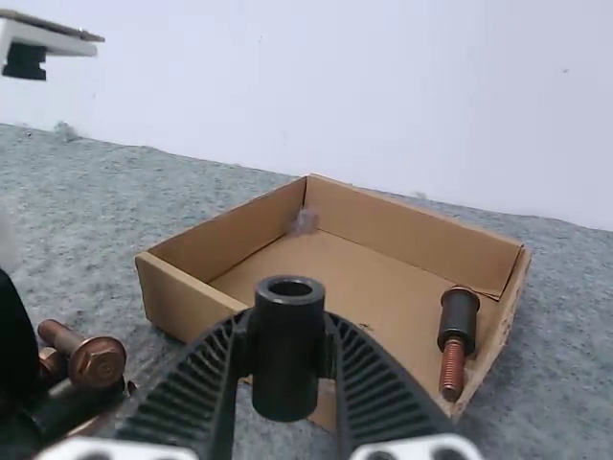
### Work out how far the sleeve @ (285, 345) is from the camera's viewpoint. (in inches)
4.4 in

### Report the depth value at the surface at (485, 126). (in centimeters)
38.1 cm

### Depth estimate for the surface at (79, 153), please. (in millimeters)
450 mm

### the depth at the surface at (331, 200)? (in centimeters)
30.0 cm

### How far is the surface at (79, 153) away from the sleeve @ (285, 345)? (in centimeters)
41.9 cm

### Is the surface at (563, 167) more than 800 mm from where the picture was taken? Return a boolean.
False

